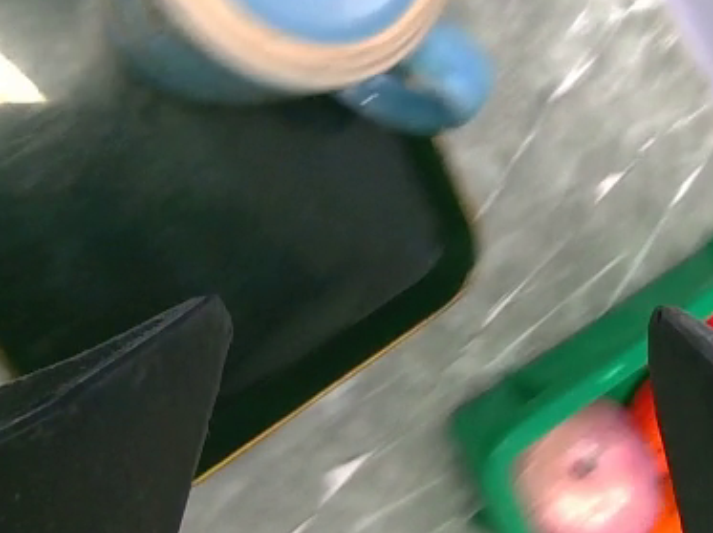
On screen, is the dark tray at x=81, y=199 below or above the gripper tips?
above
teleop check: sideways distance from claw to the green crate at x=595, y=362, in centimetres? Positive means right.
+6.4
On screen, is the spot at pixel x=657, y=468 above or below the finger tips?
below
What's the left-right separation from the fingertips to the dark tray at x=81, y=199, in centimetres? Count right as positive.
-13.2
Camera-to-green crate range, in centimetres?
33.8
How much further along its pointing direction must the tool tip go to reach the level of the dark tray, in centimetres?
9.5
